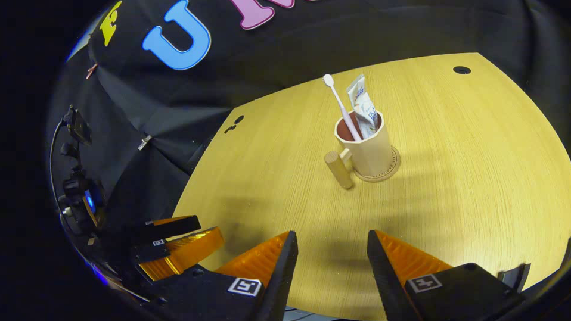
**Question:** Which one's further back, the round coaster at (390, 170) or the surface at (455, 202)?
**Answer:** round coaster at (390, 170)

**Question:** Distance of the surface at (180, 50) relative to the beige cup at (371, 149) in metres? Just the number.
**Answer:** 0.779

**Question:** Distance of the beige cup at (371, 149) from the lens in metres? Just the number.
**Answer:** 0.255

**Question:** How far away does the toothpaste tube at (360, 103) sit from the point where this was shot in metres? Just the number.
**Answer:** 0.242

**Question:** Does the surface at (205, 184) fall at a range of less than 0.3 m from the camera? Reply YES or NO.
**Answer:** NO

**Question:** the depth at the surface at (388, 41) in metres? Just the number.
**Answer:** 0.419

